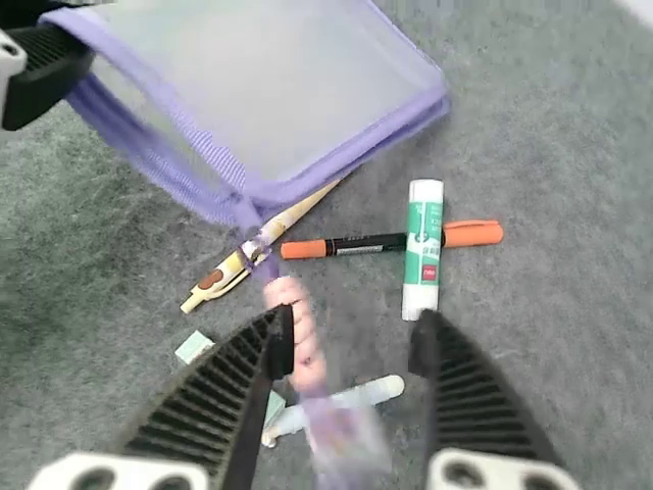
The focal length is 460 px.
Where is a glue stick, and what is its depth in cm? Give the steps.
Location: (420, 264)
Opposite edges: (406, 249), (440, 251)
Apparent span = √((440 − 406)² + (251 − 249)²) = 34 px
Physical span ≈ 1.9 cm
Depth = focal length × physical span / apparent span = 460 × 1.9 / 34 = 25.7 cm
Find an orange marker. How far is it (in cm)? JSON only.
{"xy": [474, 232], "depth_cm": 29.1}
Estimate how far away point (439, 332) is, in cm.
11.8
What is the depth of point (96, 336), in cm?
24.5
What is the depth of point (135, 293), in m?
0.256
